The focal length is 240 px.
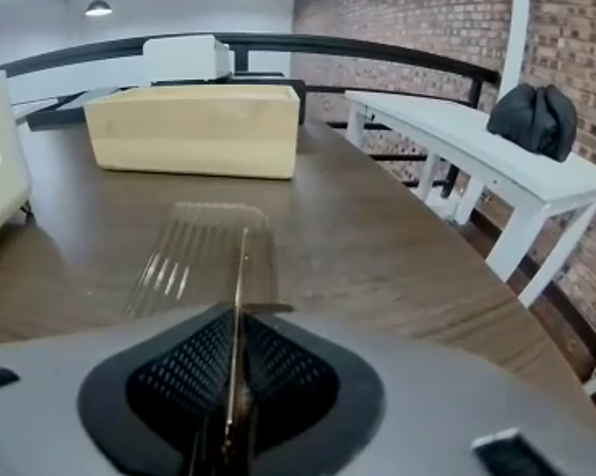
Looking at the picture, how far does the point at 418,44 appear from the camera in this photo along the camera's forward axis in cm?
175.3

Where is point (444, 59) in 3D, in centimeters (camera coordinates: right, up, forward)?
(84.9, 88.9, 105.2)

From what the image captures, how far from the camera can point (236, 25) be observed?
3.861m

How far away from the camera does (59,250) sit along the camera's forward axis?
0.131 metres

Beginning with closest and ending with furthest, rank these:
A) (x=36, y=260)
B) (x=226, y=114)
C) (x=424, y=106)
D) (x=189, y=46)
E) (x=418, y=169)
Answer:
(x=36, y=260), (x=226, y=114), (x=189, y=46), (x=424, y=106), (x=418, y=169)

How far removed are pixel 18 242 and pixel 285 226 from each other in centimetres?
22.6

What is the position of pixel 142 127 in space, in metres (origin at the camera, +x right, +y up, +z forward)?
(-0.156, 0.108, 0.195)

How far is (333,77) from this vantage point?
10.868 feet

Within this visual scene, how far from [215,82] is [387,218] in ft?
1.316

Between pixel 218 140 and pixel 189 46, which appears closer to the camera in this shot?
pixel 218 140

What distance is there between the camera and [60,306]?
10.3cm

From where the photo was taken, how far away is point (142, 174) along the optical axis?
0.229m

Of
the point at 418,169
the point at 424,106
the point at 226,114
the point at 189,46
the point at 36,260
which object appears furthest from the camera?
the point at 418,169

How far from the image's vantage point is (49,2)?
1641mm

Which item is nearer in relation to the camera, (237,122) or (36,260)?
(36,260)

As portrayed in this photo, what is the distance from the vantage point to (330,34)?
10.092 feet

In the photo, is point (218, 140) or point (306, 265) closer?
point (306, 265)

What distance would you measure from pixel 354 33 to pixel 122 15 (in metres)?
4.780

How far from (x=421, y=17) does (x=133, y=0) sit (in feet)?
17.758

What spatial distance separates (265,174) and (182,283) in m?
0.145

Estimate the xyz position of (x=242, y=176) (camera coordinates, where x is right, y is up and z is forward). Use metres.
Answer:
(-0.056, 0.063, 0.243)

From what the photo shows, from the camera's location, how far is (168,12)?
10.380 ft

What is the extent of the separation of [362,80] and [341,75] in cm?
58.7
